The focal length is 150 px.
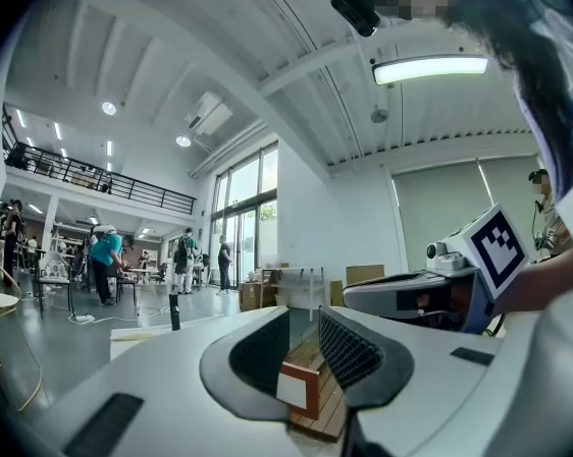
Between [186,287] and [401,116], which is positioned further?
[186,287]

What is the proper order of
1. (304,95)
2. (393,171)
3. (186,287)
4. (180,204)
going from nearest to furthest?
(304,95), (393,171), (186,287), (180,204)

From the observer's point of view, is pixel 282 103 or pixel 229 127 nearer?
pixel 282 103

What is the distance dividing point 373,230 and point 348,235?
1.384 feet

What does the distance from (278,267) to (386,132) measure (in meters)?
2.771

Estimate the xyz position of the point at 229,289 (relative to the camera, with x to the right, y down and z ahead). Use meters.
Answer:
(-1.633, 1.733, 4.146)

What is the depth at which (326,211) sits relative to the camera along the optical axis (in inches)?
106.65

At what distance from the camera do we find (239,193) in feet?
15.898

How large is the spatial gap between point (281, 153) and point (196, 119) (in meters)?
2.668

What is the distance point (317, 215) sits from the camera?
2.800m

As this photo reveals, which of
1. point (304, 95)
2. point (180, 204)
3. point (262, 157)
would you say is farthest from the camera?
point (180, 204)

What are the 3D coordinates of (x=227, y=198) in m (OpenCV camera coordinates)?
(-2.020, -1.012, 5.146)

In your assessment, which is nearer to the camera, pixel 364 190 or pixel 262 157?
pixel 364 190

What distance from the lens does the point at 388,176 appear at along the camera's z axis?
214.0 cm

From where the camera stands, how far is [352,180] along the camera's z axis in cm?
250.7

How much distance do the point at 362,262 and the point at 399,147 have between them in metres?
2.041

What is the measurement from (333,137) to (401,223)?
64.42 inches

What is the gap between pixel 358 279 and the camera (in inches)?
85.61

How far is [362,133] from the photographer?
1882mm

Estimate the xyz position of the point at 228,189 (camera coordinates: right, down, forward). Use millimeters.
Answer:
(-2030, -1354, 5230)

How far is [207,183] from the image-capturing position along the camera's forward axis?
5722mm

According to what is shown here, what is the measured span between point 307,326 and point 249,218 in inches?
128.73

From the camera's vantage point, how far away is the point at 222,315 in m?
2.174
